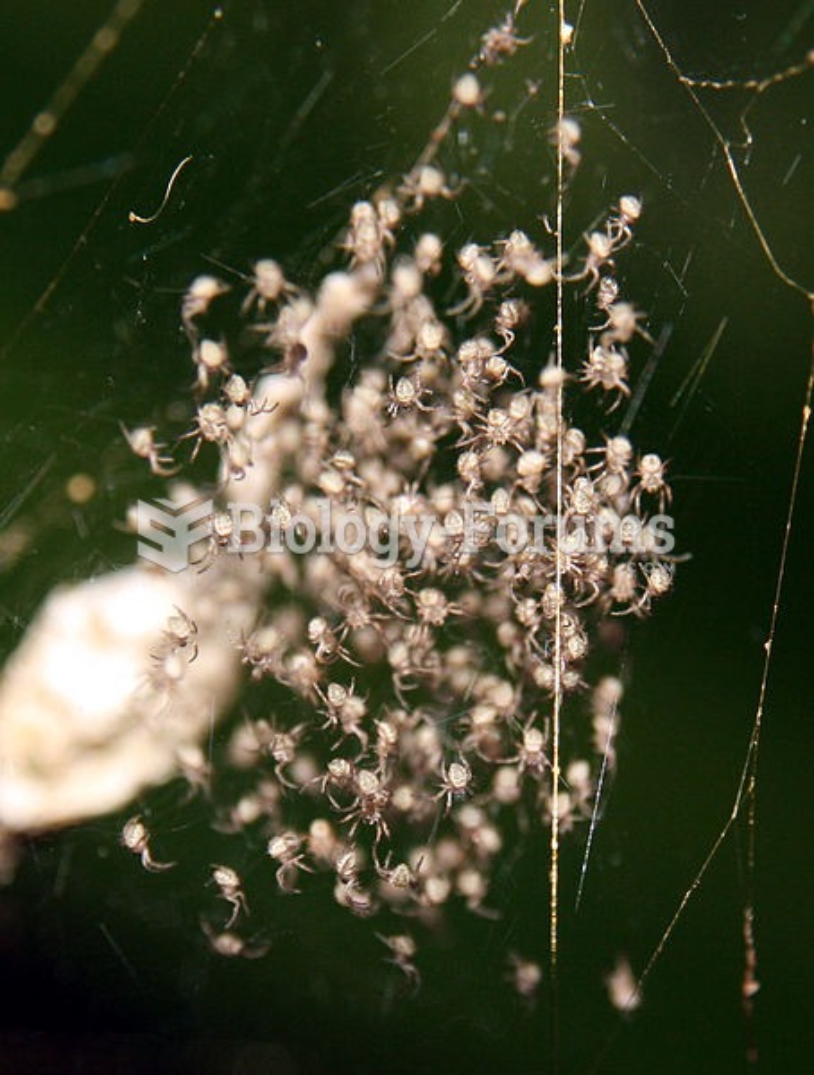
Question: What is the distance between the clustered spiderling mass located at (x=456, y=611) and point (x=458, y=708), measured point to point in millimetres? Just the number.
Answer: 4

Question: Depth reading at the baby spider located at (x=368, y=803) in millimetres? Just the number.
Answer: 61

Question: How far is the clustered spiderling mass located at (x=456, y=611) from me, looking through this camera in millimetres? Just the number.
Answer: 60

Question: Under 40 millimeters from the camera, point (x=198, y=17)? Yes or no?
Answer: No.

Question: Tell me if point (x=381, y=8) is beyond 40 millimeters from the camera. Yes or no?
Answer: Yes.

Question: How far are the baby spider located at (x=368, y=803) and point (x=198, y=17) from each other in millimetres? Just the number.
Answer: 29

